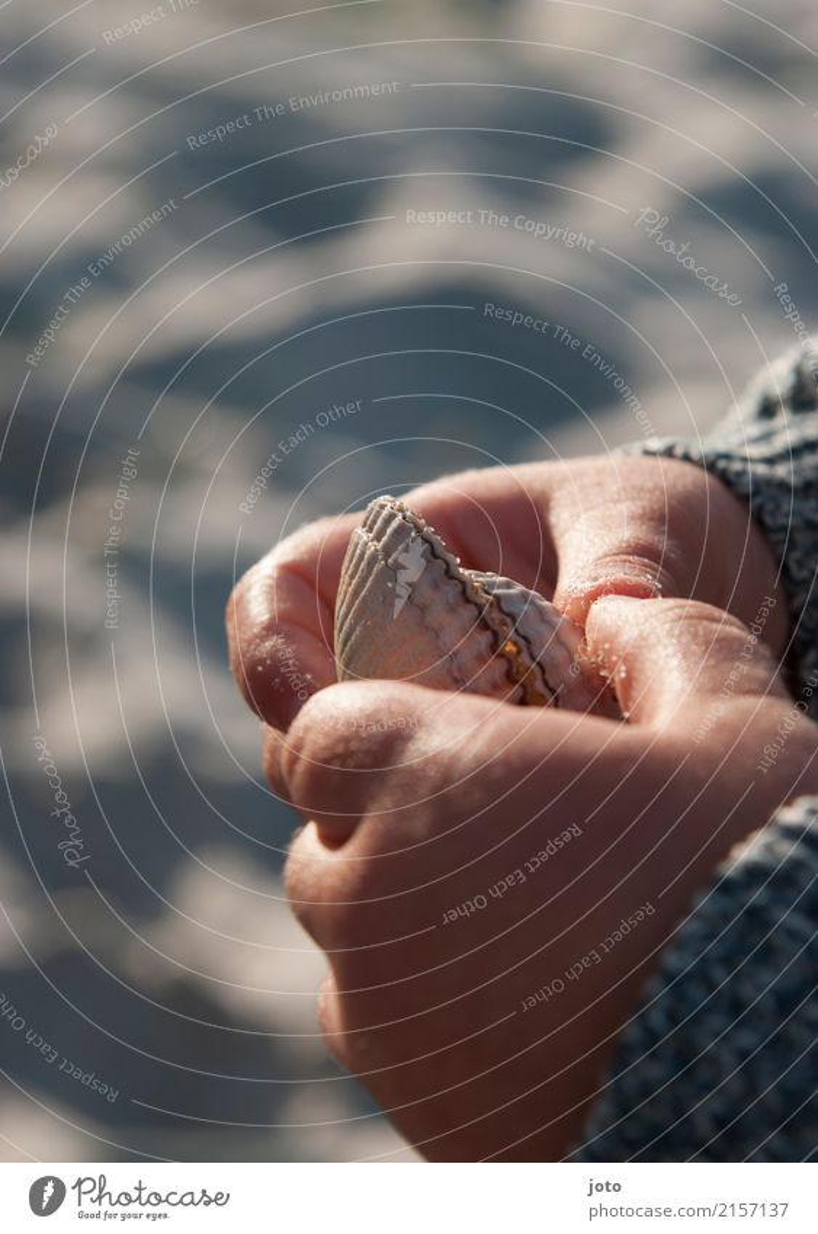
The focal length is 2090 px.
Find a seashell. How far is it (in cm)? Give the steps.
Location: (449, 619)
Endpoints: (345, 567), (606, 698)
Apparent span = √((606 - 345)² + (698 - 567)²) = 292 px
Physical span ≈ 3.3 cm
Distance from the camera = focal length · physical span / apparent span = 2090 · 3.3 / 292 = 23.6 cm
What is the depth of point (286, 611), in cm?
25.7
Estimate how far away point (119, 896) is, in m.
0.319
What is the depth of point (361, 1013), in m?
0.224
